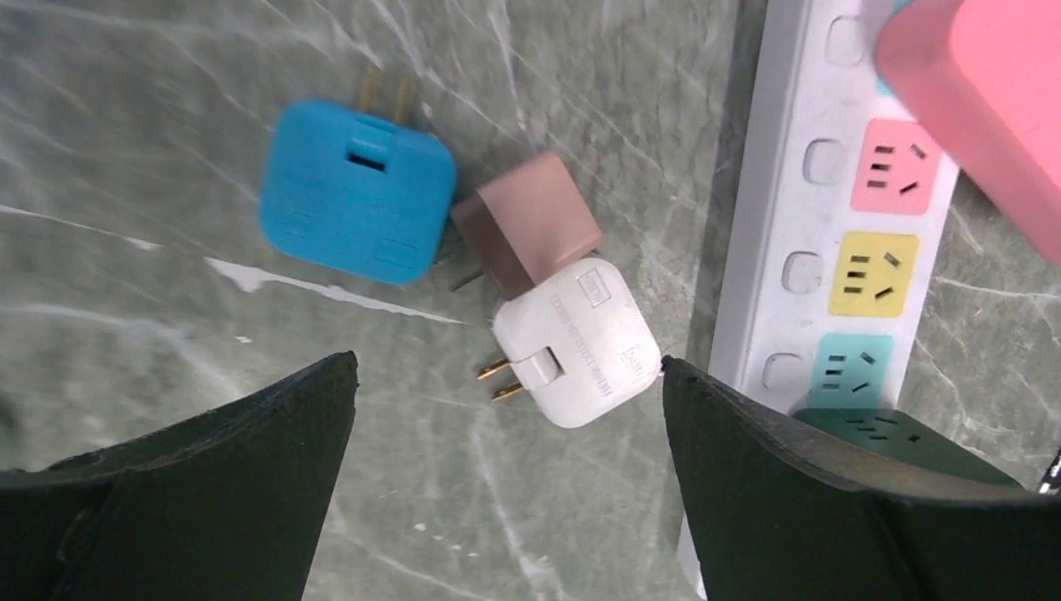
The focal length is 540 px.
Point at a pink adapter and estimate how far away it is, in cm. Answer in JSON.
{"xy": [966, 50], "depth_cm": 16.5}
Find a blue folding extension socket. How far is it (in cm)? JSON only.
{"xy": [359, 184], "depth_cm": 19.4}
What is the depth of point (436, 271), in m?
0.222
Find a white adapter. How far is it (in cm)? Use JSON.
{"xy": [572, 334], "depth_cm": 21.9}
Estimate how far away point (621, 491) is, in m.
0.261
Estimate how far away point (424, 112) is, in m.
0.206
